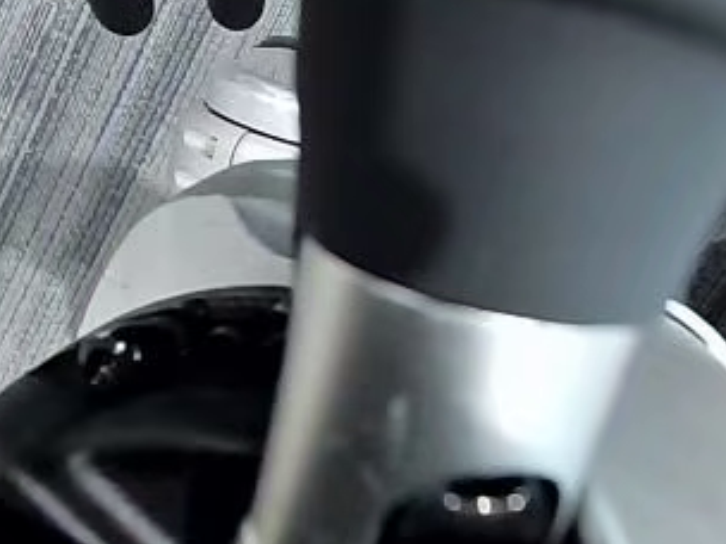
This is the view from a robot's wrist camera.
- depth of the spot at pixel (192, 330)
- 105 mm
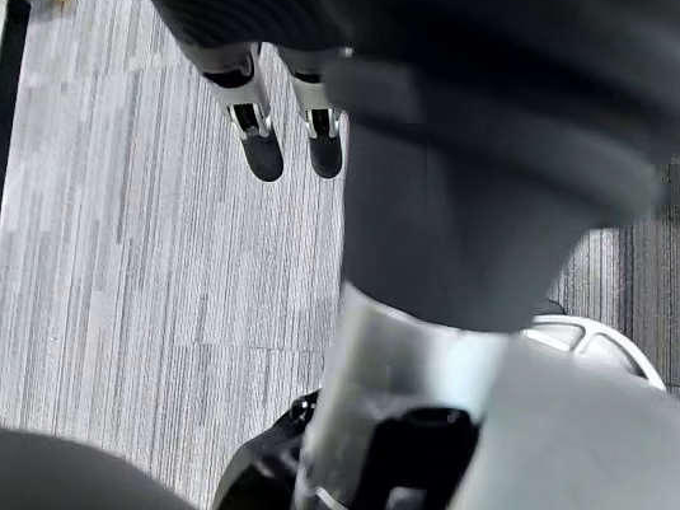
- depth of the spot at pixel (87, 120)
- 944 mm
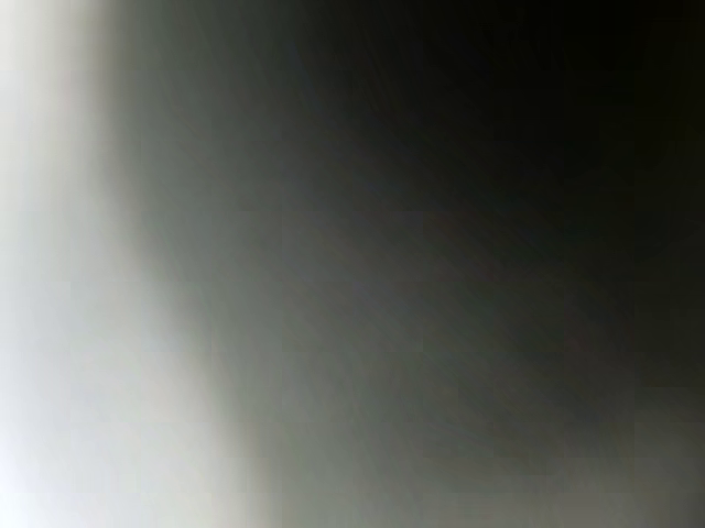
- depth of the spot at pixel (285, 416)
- 52 mm
